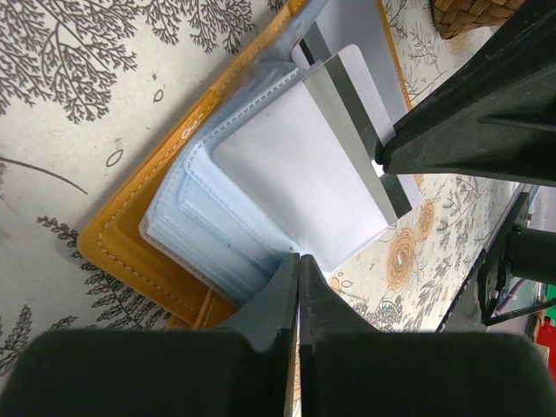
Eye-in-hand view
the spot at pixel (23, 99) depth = 85 millimeters
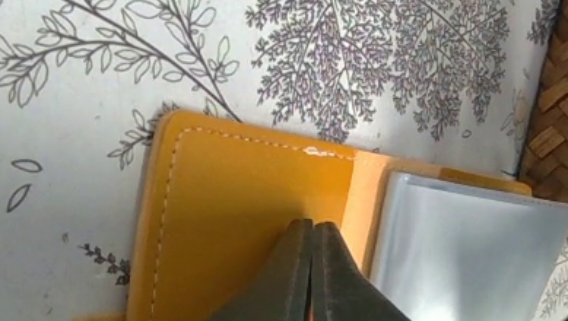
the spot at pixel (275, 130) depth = 143 millimeters
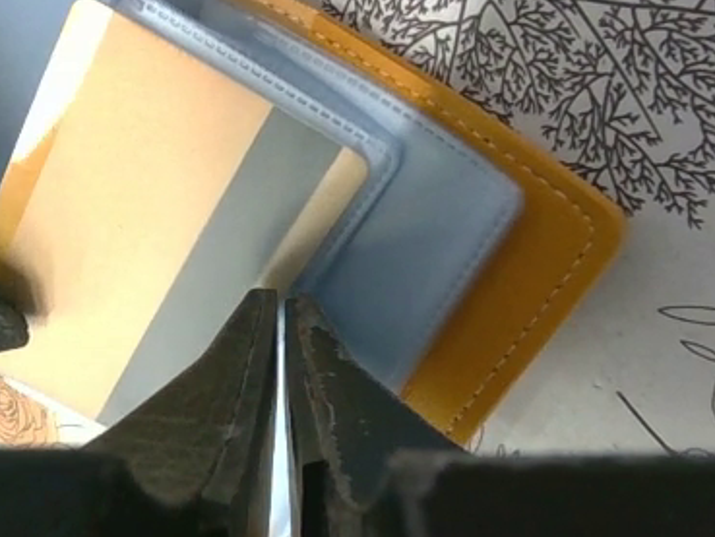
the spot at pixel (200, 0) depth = 130 millimeters
